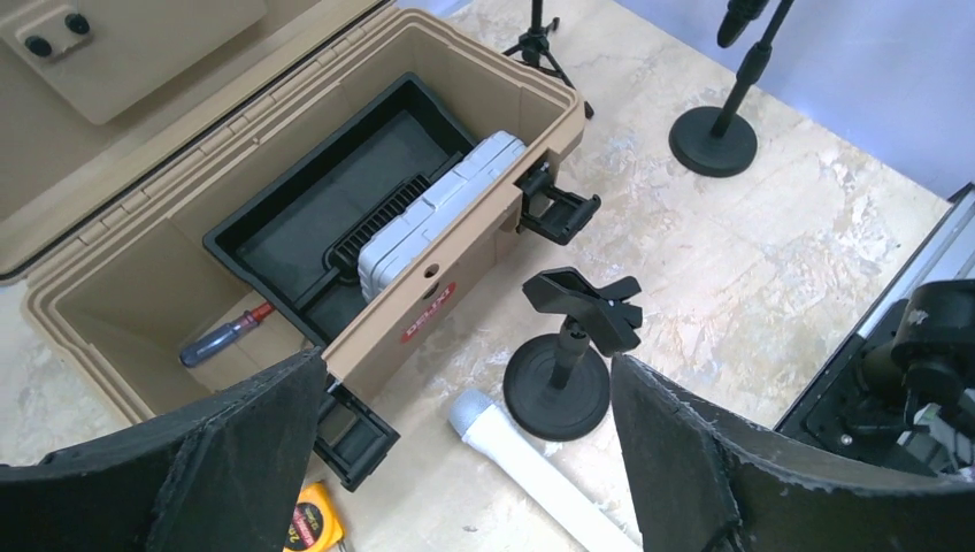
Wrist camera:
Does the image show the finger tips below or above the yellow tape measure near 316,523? In the image, the finger tips are above the yellow tape measure near 316,523.
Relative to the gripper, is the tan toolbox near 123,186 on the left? yes
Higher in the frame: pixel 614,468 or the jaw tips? The jaw tips are higher in the frame.
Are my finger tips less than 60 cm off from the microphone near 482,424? yes
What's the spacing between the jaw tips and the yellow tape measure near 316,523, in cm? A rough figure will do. 38 cm in a straight line.
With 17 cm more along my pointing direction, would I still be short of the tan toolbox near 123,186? yes
